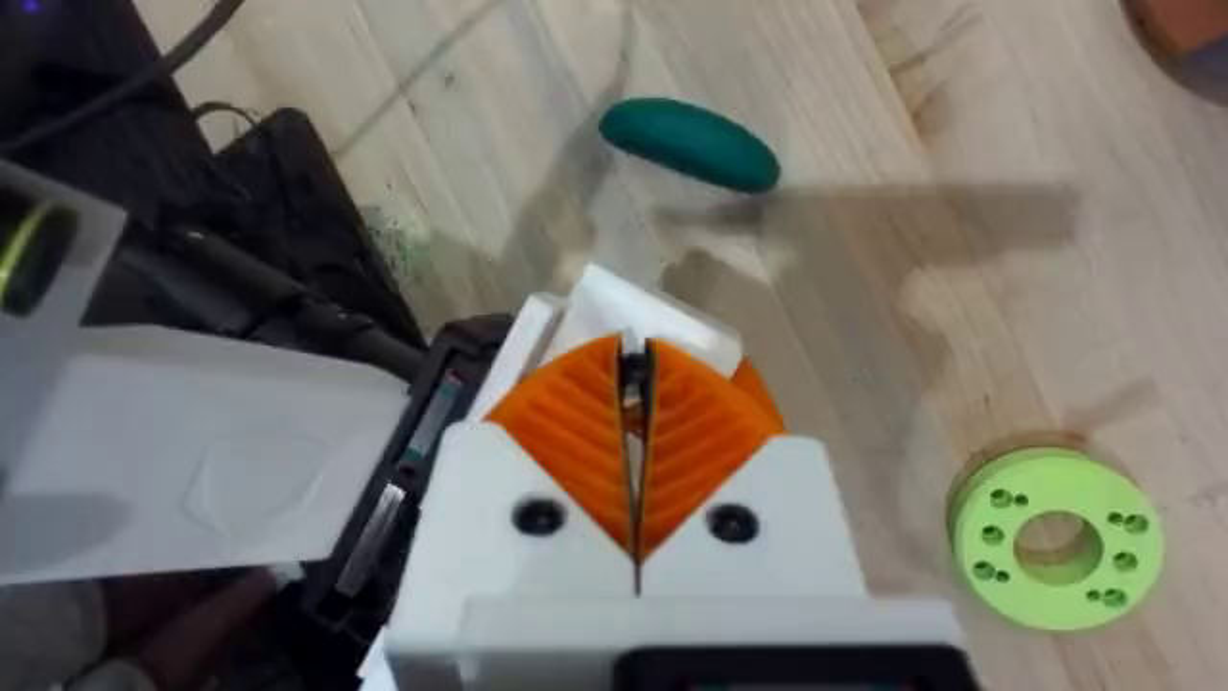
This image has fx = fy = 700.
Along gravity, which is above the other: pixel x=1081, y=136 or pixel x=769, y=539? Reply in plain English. Pixel x=769, y=539 is higher.
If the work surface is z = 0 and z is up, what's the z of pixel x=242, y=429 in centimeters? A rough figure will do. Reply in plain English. Its height is 23 centimeters.
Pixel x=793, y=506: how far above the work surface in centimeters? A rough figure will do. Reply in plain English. It's 27 centimeters up.
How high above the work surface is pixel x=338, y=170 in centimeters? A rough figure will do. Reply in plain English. Its height is 0 centimeters.
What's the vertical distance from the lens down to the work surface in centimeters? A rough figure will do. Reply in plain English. The camera is at 37 centimeters.
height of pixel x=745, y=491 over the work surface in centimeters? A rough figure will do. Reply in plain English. Its height is 27 centimeters.
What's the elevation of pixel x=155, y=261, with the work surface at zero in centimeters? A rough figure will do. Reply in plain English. It's 19 centimeters up.
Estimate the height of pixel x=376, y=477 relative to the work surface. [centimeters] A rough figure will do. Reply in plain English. It's 19 centimeters up.
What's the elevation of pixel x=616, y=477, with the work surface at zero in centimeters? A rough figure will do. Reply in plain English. It's 27 centimeters up.
